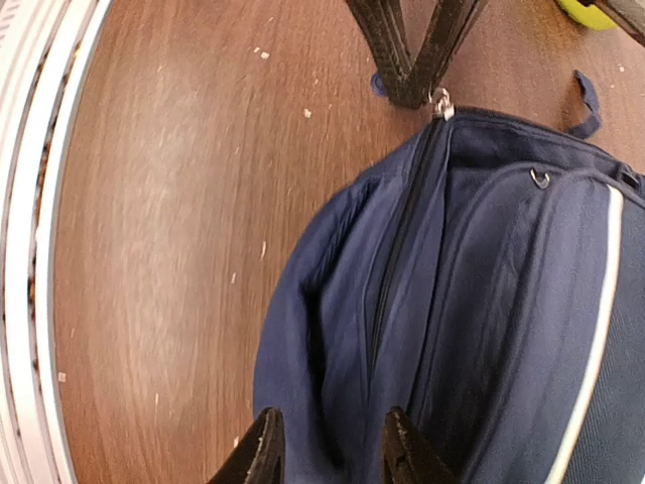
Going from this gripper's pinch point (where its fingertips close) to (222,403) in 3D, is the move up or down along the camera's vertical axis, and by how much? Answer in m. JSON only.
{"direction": "down", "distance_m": 0.041}

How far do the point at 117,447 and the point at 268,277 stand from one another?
15.3cm

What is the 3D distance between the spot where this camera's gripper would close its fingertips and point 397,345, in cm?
5.1

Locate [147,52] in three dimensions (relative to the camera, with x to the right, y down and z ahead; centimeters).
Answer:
(-12.1, -12.6, 18.4)

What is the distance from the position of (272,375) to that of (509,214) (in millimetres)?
133

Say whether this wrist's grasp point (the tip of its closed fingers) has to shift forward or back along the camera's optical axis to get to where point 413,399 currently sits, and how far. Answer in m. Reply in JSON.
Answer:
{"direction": "forward", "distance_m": 0.041}

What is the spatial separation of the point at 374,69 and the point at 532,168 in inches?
4.79

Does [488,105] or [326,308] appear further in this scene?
[488,105]

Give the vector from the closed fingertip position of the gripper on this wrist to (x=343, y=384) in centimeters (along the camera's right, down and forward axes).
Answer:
(0.5, 1.0, 5.2)

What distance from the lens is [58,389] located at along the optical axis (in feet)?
0.52

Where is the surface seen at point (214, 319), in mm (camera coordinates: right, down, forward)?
(-63, 44, 181)

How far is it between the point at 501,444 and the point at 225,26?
0.28 m

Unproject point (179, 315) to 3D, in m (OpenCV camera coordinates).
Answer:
(-0.083, 0.042, 0.178)

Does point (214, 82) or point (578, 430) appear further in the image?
point (214, 82)

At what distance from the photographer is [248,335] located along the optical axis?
18.3 centimetres

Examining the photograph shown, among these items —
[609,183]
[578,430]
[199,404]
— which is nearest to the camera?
[578,430]

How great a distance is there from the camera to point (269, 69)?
0.20 m

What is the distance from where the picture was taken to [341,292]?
15.0 centimetres

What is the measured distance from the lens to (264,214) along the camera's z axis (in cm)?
19.0

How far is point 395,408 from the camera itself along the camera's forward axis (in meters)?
0.09

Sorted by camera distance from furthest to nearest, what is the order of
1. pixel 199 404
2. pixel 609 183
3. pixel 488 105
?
pixel 488 105, pixel 199 404, pixel 609 183

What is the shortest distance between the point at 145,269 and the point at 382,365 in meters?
0.14

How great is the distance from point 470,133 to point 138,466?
274 millimetres

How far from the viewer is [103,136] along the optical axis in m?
0.18

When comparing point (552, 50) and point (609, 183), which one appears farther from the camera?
point (552, 50)

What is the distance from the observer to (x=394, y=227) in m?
0.14

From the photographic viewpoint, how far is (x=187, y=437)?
17.1 centimetres
